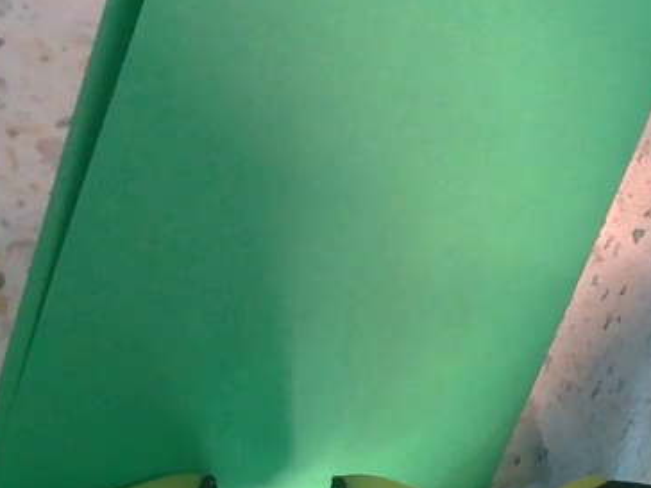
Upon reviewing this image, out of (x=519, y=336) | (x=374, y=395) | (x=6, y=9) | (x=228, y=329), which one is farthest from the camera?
(x=519, y=336)

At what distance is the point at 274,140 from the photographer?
0.083m

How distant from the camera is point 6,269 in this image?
0.068 meters

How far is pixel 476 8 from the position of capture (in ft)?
0.321

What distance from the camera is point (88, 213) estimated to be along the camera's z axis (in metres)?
0.071

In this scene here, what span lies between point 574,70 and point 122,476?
0.092 m

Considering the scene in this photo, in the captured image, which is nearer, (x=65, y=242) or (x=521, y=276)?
(x=65, y=242)

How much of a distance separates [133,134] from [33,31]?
0.046ft

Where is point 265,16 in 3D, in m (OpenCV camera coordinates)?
(-0.007, -0.025, 0.078)

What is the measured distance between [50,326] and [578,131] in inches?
3.58

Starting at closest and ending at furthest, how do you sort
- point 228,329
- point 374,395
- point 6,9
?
point 6,9 → point 228,329 → point 374,395

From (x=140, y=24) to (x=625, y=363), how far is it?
0.433ft

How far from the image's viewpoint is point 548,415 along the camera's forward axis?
0.472 feet

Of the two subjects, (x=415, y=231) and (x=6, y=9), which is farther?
(x=415, y=231)

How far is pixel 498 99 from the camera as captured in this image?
0.106 metres

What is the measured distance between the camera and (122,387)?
0.079 meters

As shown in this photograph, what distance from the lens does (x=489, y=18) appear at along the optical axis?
0.100 metres

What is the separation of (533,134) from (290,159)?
0.047m

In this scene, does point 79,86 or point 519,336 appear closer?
point 79,86

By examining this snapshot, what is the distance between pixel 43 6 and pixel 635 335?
0.459ft

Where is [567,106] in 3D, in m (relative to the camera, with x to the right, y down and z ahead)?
(0.039, -0.022, 0.117)

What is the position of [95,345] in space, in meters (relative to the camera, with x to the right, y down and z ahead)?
(-0.026, 0.011, 0.075)

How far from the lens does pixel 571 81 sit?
0.380 feet
